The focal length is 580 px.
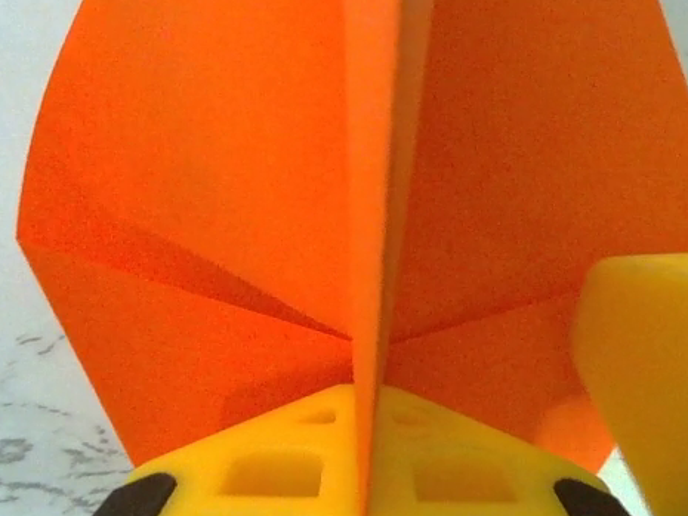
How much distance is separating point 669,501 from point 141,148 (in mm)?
79

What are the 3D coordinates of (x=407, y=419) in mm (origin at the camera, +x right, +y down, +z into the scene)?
(9, 22, 80)

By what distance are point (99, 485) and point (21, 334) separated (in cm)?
2.6

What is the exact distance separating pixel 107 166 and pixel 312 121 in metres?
0.030

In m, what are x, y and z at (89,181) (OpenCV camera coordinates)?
(-0.036, -0.011, 0.082)

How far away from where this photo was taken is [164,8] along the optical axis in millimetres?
79

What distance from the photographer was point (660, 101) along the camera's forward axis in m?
0.088

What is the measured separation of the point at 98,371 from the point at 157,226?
2.3cm

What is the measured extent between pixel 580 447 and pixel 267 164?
0.229 feet

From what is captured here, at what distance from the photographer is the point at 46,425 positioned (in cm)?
8.8

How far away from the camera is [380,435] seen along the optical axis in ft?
0.243

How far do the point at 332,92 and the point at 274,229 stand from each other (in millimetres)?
22

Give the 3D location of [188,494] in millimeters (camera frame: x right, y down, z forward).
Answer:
(-16, 25, 62)

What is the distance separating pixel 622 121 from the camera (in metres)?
0.087

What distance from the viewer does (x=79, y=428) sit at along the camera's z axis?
0.089 m

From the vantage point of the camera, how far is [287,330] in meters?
0.090

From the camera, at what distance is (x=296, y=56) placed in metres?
0.083

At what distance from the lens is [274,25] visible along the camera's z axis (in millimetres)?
82
